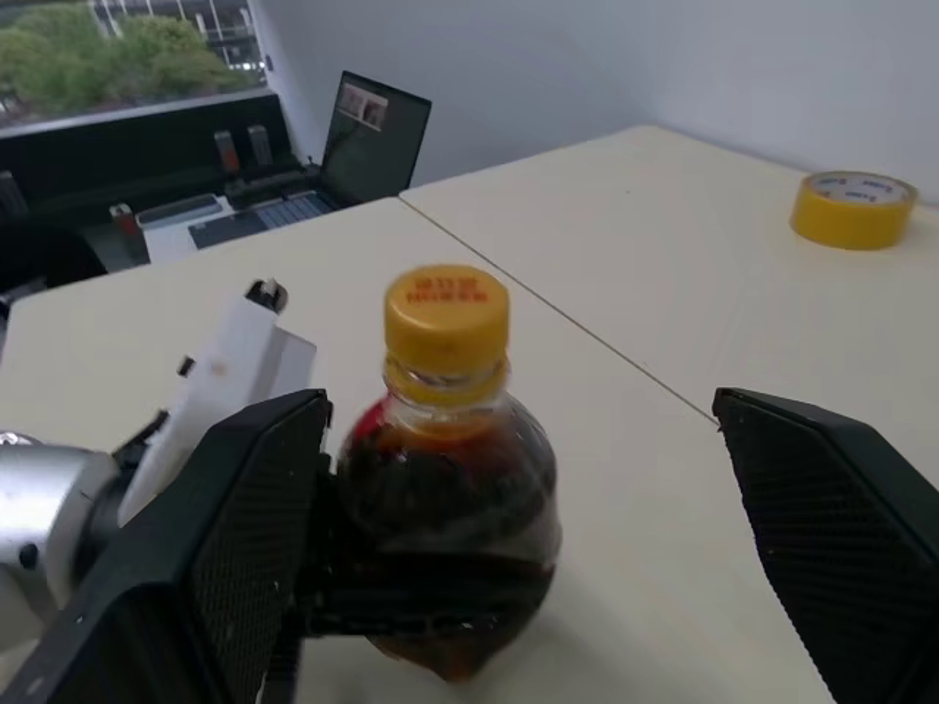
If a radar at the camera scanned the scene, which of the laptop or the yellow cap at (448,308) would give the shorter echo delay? the yellow cap
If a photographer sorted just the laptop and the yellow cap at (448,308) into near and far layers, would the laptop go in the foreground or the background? the background
